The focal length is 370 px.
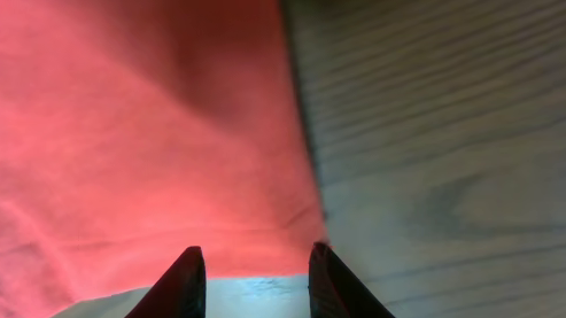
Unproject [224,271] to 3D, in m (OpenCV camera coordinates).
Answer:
(-0.031, 0.059, 0.199)

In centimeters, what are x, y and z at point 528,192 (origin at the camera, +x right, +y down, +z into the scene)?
(12.2, 1.6, 19.5)

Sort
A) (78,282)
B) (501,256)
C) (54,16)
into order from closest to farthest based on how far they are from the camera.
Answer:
1. (54,16)
2. (78,282)
3. (501,256)

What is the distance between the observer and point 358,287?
0.238 ft

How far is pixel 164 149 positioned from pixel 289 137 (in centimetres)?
5.6

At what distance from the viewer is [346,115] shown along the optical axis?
6.56 inches

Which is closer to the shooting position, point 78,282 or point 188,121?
point 188,121

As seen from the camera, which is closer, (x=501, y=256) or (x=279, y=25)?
(x=279, y=25)

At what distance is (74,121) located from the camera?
6.00 inches

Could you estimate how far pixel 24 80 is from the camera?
0.143 metres

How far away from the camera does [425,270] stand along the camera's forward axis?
21.3 centimetres

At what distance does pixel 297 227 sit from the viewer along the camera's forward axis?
0.624ft

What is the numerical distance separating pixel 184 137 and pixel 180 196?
0.101 ft

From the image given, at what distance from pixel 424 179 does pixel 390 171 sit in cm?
1.8

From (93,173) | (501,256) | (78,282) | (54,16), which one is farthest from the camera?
(501,256)

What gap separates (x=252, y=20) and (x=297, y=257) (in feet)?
0.400

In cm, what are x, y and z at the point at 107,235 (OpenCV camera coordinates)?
(-8.7, 3.8, 18.0)

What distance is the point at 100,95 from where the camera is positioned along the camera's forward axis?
14.8cm

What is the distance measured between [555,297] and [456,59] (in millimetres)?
165

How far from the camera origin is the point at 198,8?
13.6 cm

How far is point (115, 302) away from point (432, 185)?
0.587 ft

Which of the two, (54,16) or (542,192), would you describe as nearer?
(54,16)

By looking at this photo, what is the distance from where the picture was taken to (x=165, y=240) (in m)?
0.185
